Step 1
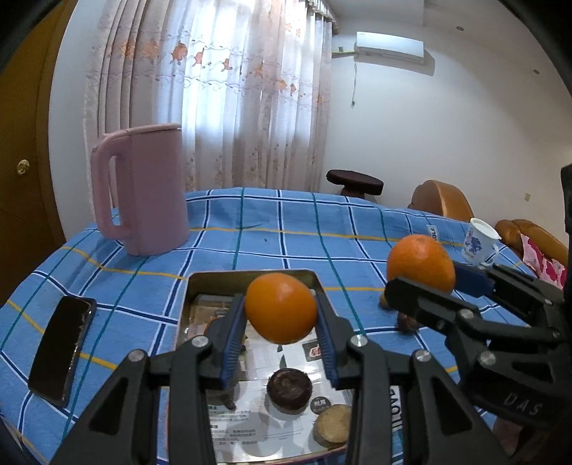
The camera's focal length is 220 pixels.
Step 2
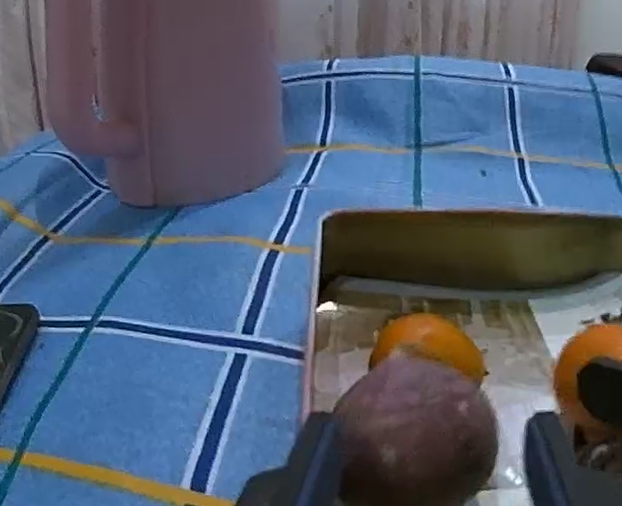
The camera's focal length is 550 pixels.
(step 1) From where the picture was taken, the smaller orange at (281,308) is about 97 millimeters away.
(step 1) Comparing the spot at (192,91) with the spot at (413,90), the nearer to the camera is the spot at (192,91).
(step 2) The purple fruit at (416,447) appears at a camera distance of 124 millimeters.
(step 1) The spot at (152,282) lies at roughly 271 millimeters from the camera.
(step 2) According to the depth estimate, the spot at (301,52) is 1241 millimeters from the camera.
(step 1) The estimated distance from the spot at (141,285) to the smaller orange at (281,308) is 256 millimeters.
